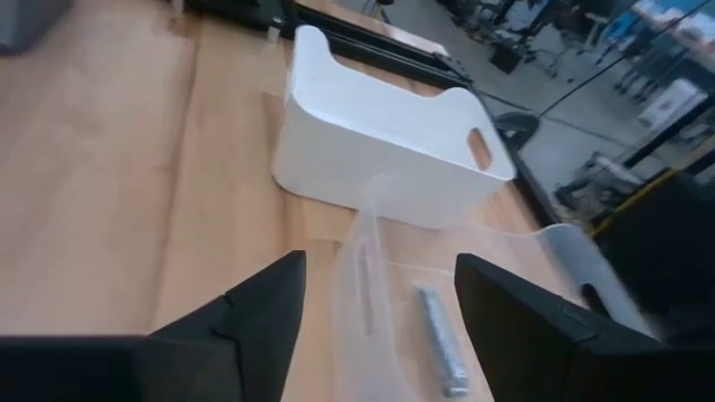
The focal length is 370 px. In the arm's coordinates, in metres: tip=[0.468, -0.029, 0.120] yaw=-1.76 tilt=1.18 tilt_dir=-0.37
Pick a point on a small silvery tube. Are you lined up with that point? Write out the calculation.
Small silvery tube: pixel (450, 362)
Going straight down, the gripper lands at: (274, 397)
Gap right in the picture: about 0.110 m
Gap up in the picture: about 0.031 m
Picture right, in the arm's axes = (cos(yaw), sin(yaw)) = (cos(-1.76), sin(-1.76)) = (-0.188, -0.982)
Picture up, in the arm's axes = (-sin(yaw), cos(yaw)) = (0.982, -0.188)
Move = gap right * picture right + gap up * picture up = 0.110 * (-0.188, -0.982) + 0.031 * (0.982, -0.188) = (0.010, -0.114) m
Goal = tip + move = (0.468, -0.029) + (0.010, -0.114) = (0.478, -0.143) m
Length of the move = sqrt(0.010^2 + (-0.114)^2) = 0.114 m
Lined up (within 0.02 m)? 0.114 >= 0.02, so no
